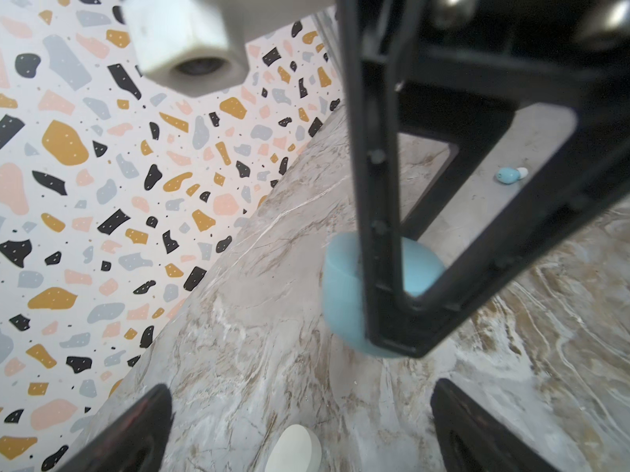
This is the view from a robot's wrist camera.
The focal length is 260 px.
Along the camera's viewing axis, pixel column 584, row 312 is 215 mm out.
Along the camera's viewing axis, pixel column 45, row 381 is 440 mm out.
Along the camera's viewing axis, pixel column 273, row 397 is 305 mm out.
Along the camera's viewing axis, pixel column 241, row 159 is 636 mm out.
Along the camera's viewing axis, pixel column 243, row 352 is 375 mm out.
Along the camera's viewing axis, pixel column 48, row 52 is 395 mm out.
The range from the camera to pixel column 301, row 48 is 698 mm.
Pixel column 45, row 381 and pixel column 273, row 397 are 465 mm apart.
